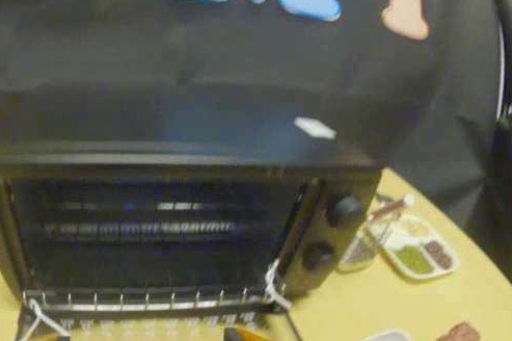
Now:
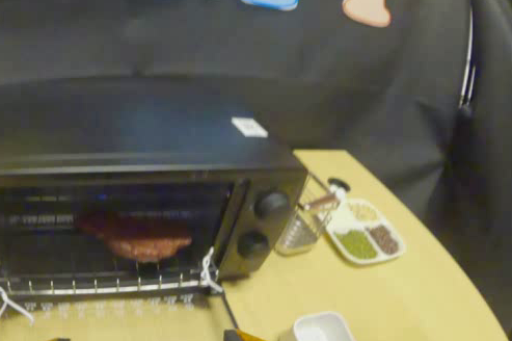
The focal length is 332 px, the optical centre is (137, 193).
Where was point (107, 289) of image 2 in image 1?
[159, 305]
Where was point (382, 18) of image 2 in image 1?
[420, 30]
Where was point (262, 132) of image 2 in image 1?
[328, 133]
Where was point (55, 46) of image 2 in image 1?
[99, 49]
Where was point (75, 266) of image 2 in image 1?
[122, 278]
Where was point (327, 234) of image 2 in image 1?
[383, 250]
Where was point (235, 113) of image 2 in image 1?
[296, 115]
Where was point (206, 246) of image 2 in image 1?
[269, 258]
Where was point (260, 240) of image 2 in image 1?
[328, 252]
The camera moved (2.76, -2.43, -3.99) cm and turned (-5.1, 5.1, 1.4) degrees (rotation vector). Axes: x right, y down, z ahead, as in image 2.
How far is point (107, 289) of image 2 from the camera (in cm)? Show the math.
Match in image 1: (159, 305)
Lens distortion: too large to triangulate
Estimated depth ≈ 34.0 cm
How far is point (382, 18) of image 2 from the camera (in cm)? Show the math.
Match in image 1: (420, 30)
Lens distortion: too large to triangulate
Estimated depth ≈ 54.0 cm
